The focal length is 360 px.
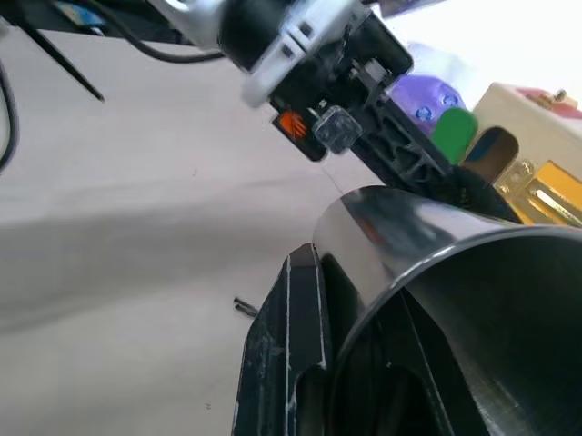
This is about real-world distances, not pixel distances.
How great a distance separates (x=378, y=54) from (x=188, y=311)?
0.610ft

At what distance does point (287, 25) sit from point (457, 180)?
0.304ft

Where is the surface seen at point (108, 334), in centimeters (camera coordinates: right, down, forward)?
(-10.5, 6.9, 20.9)

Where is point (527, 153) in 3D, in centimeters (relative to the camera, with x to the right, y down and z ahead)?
(23.3, -6.2, 34.3)

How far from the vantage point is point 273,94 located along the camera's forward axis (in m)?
0.15

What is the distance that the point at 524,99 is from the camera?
13.59 inches

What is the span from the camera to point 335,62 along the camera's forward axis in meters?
0.14

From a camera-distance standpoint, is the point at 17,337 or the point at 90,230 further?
the point at 90,230

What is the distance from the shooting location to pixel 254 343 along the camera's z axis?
2.53 inches

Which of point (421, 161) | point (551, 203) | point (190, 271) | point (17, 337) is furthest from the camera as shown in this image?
point (551, 203)

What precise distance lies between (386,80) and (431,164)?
0.130 ft

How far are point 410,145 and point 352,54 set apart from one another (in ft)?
0.15

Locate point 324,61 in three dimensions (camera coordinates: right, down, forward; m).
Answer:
(0.015, -0.062, 0.141)

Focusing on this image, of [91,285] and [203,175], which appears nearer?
[91,285]

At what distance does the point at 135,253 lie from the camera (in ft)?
0.84

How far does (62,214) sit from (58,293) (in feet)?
0.23

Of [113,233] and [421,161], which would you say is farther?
[113,233]

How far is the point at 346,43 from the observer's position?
0.14m

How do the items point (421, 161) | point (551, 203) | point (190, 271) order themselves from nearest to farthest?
point (421, 161)
point (190, 271)
point (551, 203)

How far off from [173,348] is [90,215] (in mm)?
126

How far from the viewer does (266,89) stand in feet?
0.46

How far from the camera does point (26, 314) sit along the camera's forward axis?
0.672 ft

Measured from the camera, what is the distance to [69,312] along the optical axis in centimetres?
21.2
